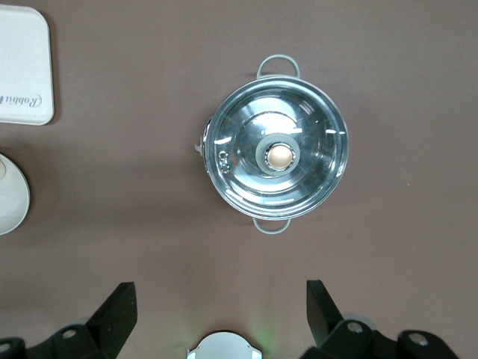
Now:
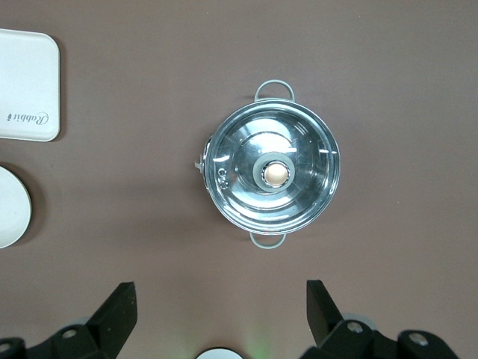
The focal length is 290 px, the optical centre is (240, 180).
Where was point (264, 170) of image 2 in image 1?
[267, 153]
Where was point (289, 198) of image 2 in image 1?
[294, 181]
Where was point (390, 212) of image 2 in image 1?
[400, 194]
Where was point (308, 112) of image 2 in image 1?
[315, 90]
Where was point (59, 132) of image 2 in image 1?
[53, 114]
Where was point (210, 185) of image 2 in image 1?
[210, 168]
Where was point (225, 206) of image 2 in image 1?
[227, 191]
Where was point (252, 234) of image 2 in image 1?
[255, 219]
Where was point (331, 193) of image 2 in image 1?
[338, 176]
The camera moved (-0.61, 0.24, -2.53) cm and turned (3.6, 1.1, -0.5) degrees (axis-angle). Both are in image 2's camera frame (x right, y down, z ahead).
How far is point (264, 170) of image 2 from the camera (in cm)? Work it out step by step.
Same point in image 1: (267, 153)
Lens distortion: small
With the camera's turn undone = (267, 153) rotated by (-3.6, -1.1, 0.5) degrees = (261, 172)
Parallax in x = 261 - 264 = -3 px, too small to triangulate
Depth by eye: about 47.1 cm
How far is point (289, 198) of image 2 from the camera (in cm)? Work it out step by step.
Same point in image 1: (294, 181)
Lens distortion: small
With the camera's turn undone = (294, 181) rotated by (-3.6, -1.1, 0.5) degrees = (288, 200)
Parallax in y = 200 - 198 = 2 px, too small to triangulate
Depth by eye: about 57.9 cm
